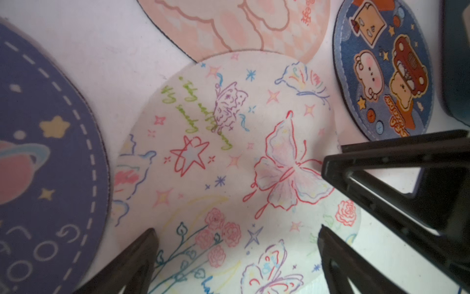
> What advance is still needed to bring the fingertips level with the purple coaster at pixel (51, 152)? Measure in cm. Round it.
1
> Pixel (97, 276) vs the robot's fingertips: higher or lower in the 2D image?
lower
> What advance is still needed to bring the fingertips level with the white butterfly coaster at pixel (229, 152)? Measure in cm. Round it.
4
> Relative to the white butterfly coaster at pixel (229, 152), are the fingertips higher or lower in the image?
lower
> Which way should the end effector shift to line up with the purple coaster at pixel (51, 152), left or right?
left
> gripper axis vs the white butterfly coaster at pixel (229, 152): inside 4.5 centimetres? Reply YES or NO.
YES
